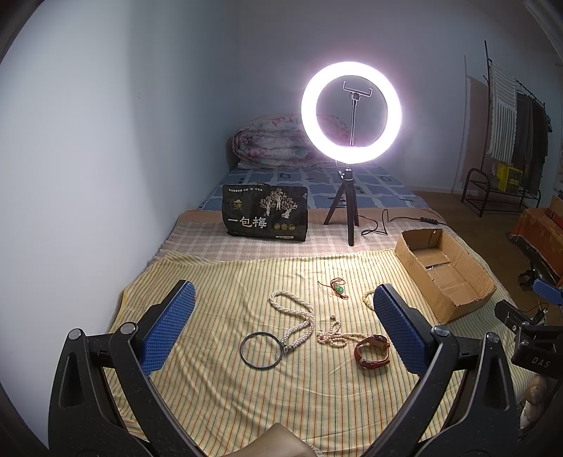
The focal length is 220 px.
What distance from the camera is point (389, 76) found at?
138.0 centimetres

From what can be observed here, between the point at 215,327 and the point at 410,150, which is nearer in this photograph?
the point at 215,327

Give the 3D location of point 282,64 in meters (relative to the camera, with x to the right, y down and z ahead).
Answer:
(0.001, -1.238, 1.389)

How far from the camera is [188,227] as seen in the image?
0.66 m

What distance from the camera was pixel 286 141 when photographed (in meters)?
1.22

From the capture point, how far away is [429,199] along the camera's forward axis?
5.542 ft

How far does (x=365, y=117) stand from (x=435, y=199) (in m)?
1.02

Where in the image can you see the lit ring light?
[351, 113]

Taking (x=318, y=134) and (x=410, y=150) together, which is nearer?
(x=318, y=134)

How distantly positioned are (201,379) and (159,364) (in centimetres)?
27.8

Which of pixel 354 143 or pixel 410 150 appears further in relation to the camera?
pixel 410 150

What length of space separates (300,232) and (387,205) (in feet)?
1.53

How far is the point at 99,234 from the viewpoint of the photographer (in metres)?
0.32

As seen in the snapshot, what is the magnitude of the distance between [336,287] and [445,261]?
32.9cm

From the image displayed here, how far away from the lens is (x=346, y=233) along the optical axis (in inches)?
24.39

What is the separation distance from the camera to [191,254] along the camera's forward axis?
53.4 centimetres

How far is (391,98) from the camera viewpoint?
0.42 m

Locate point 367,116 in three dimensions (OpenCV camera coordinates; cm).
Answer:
(72.3, -89.2, 158.6)
